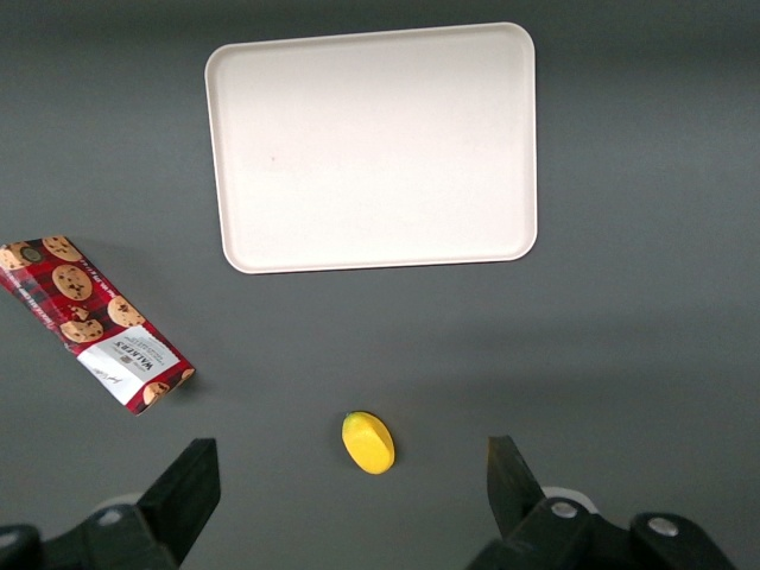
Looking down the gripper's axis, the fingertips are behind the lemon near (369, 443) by 0.366 m.
